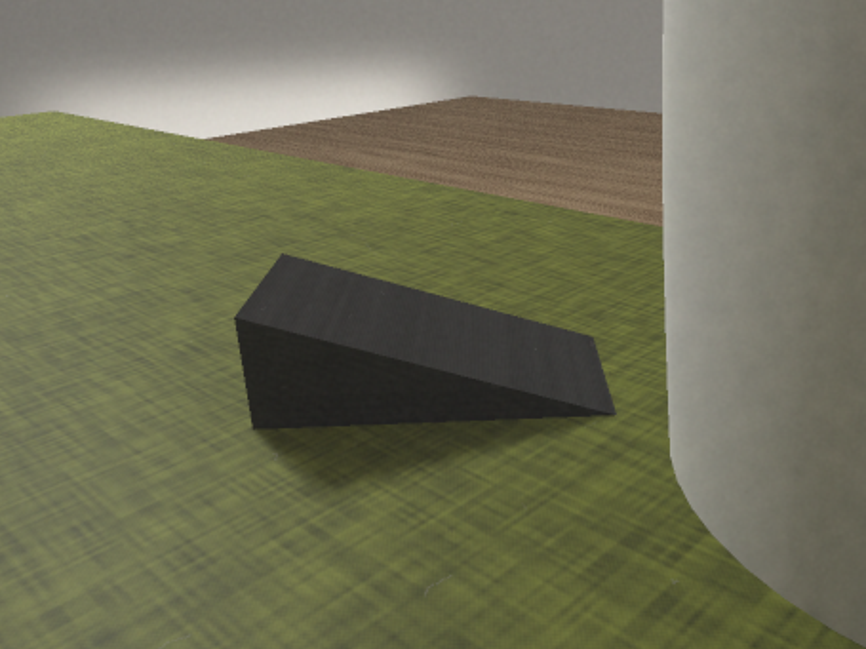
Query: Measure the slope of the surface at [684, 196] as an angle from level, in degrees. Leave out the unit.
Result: 87
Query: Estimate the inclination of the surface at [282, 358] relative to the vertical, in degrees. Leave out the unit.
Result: 0
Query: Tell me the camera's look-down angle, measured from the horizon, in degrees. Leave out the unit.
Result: 22
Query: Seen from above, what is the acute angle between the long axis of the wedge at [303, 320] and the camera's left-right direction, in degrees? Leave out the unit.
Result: 3
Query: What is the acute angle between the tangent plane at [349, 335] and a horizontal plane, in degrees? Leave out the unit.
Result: 18
